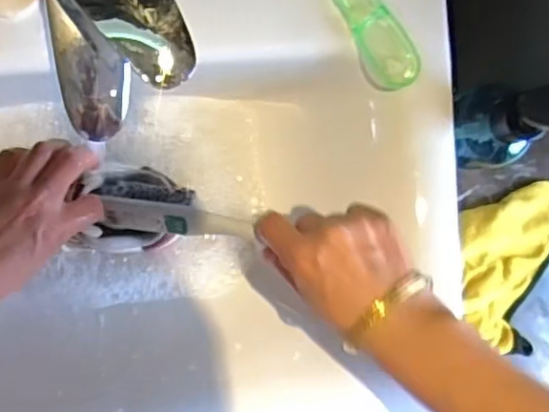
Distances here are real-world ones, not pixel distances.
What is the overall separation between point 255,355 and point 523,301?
0.296 metres

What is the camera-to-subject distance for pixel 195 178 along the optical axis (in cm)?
53.6

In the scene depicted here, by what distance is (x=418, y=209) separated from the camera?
0.515 meters

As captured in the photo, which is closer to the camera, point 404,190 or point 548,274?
point 404,190

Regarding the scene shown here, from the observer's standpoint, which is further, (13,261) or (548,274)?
(548,274)

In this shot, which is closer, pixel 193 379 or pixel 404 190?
pixel 193 379

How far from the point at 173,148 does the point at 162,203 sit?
11.8 centimetres

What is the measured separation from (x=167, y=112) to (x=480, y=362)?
324 millimetres

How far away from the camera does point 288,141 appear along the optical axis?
1.795 feet

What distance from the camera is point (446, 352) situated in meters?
0.343

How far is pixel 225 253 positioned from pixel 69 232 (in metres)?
0.188

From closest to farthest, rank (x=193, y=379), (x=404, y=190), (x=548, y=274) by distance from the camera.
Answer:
(x=193, y=379)
(x=404, y=190)
(x=548, y=274)

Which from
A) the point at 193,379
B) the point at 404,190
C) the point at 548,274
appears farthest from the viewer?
the point at 548,274

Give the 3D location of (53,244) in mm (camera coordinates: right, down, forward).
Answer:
(-142, 24, 364)

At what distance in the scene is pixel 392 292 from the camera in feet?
1.207

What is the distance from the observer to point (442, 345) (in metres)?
0.344

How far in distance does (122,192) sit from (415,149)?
232 mm

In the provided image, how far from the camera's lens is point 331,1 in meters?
0.467

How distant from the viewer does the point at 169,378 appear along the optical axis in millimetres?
458

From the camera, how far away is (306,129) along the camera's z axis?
1.788 ft

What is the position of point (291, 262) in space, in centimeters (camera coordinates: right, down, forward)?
(0.8, 3.6, 37.9)

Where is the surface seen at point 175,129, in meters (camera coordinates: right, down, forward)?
(-0.090, -0.067, 0.532)

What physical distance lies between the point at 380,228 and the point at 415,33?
185 mm
